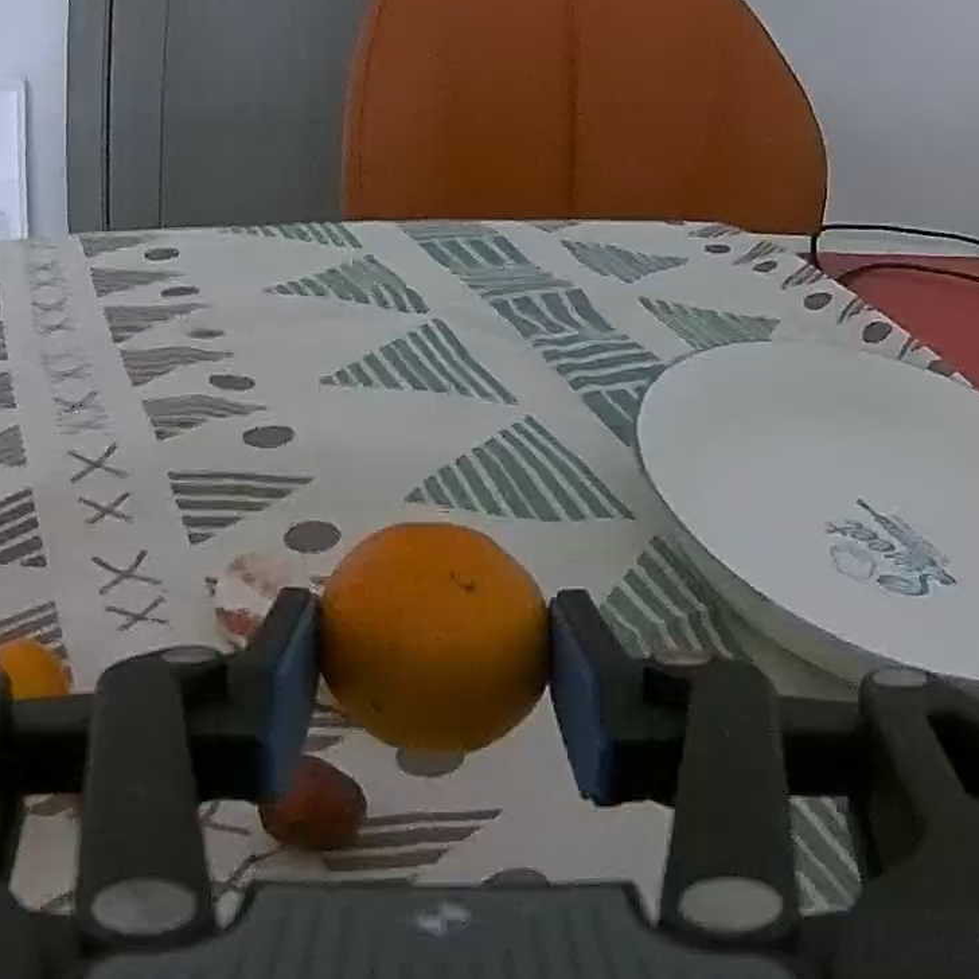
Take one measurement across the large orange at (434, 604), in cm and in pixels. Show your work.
True size ≈ 3.2 cm
Edge pixels: (434, 523), (434, 751)
Apparent size = 751 - 523 = 228 px
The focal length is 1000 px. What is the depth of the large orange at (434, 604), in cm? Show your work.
Distance = focal length · true size / apparent size = 1000 · 3.2 / 228 = 14.0 cm
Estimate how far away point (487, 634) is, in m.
0.13
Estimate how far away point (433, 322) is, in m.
0.47
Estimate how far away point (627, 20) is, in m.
0.87
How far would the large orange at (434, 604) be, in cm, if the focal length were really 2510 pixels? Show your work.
Distance = focal length · true size / apparent size = 2510 · 3.2 / 228 = 35.2 cm
